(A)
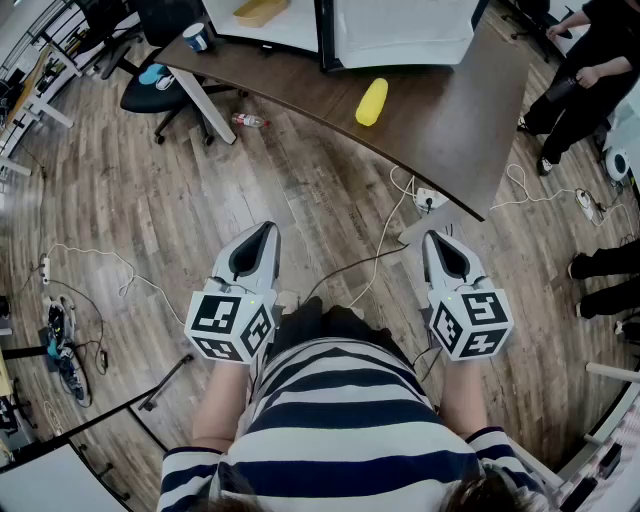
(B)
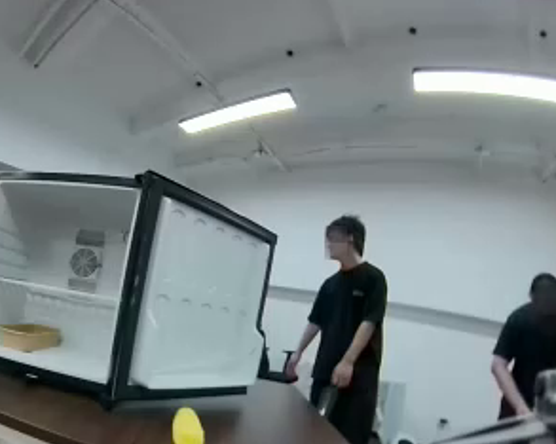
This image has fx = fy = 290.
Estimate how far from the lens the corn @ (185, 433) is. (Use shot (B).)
That's 33.1 cm.
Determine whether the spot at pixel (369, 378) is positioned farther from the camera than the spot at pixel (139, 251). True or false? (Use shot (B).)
true
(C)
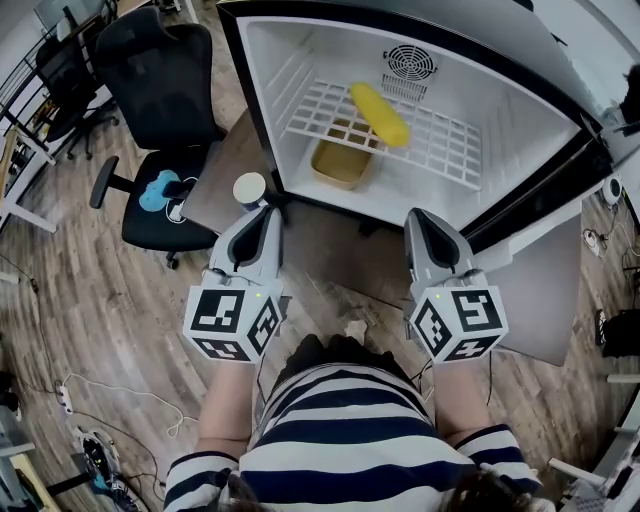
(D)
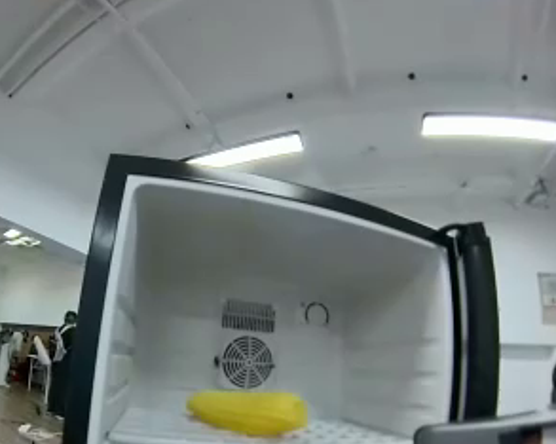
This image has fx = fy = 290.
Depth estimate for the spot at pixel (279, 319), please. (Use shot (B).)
Its depth is about 342.5 cm.
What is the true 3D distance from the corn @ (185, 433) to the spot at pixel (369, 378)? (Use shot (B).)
About 135.8 cm.
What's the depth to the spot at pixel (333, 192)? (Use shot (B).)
About 384.5 cm.
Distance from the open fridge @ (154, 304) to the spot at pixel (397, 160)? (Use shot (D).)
Straight line: 343.3 cm.
